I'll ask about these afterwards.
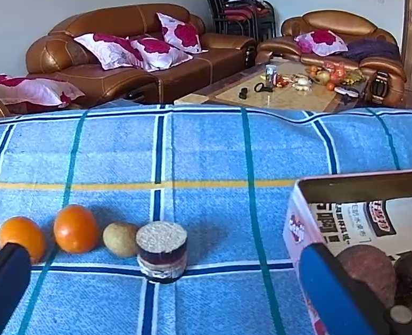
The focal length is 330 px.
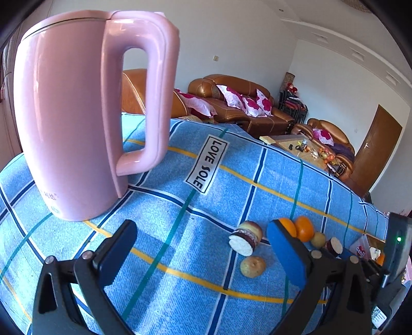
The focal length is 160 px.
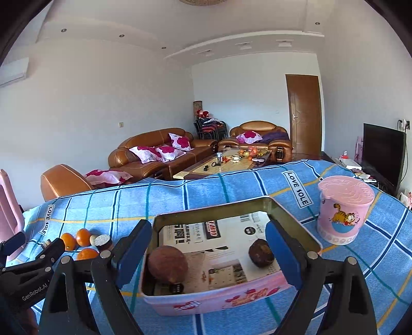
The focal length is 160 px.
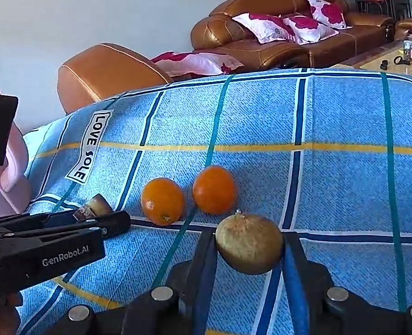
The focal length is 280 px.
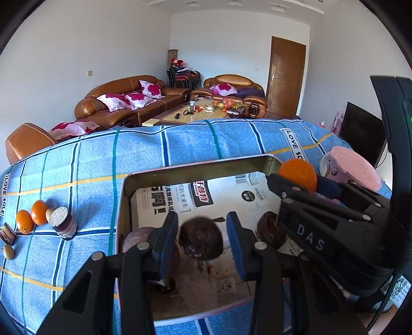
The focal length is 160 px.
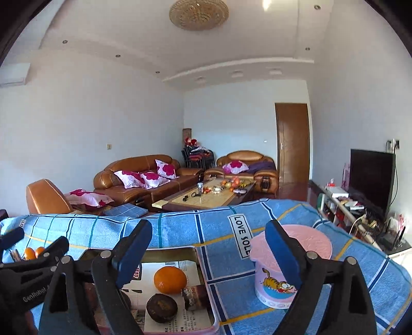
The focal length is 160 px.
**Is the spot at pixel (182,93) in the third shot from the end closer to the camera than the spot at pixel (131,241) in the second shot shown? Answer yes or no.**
No.

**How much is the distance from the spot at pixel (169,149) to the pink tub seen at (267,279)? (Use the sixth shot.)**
3.971 m.

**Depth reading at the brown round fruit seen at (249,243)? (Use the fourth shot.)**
0.106 m.

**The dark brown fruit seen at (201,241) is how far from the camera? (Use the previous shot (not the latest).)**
0.093 m.

